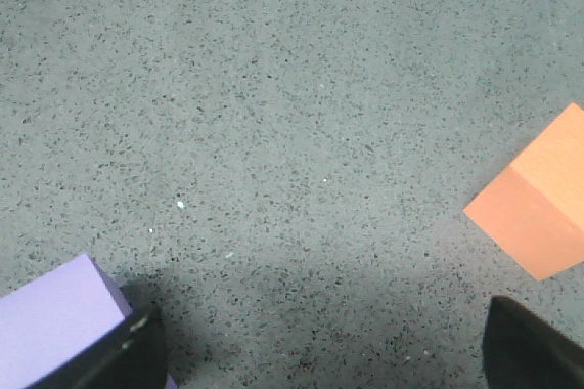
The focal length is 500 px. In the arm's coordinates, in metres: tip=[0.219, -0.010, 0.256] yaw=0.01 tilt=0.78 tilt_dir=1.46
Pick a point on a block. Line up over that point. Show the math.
Block: pixel (55, 315)
Going straight down, the gripper lands at: (302, 386)
Error right in the image ≈ -0.098 m
Error up in the image ≈ 0.022 m
Image right, in the arm's axes = (cos(yaw), sin(yaw)) = (cos(0.01), sin(0.01)) = (1.000, 0.010)
Image up, in the arm's axes = (-sin(yaw), cos(yaw)) = (-0.010, 1.000)
Move = error right × image right + error up × image up = -0.098 × (1.000, 0.010) + 0.022 × (-0.010, 1.000) = (-0.098, 0.021) m
Target = tip + move = (0.219, -0.010) + (-0.098, 0.021) = (0.121, 0.011) m
Length of the move = √((-0.098)² + 0.021²) = 0.100 m
Lined up before the move (within 0.02 m)? 0.100 ≥ 0.02, so no
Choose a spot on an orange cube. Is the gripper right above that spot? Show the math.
Orange cube: pixel (563, 202)
Going straight down, the gripper lands at: (302, 386)
Error right in the image ≈ 0.124 m
Error up in the image ≈ 0.080 m
Image right, in the arm's axes = (cos(yaw), sin(yaw)) = (cos(0.01), sin(0.01)) = (1.000, 0.010)
Image up, in the arm's axes = (-sin(yaw), cos(yaw)) = (-0.010, 1.000)
Move = error right × image right + error up × image up = 0.124 × (1.000, 0.010) + 0.080 × (-0.010, 1.000) = (0.123, 0.081) m
Target = tip + move = (0.219, -0.010) + (0.123, 0.081) = (0.342, 0.071) m
Length of the move = √(0.123² + 0.081²) = 0.147 m
Lined up (within 0.02 m)? 0.147 ≥ 0.02, so no
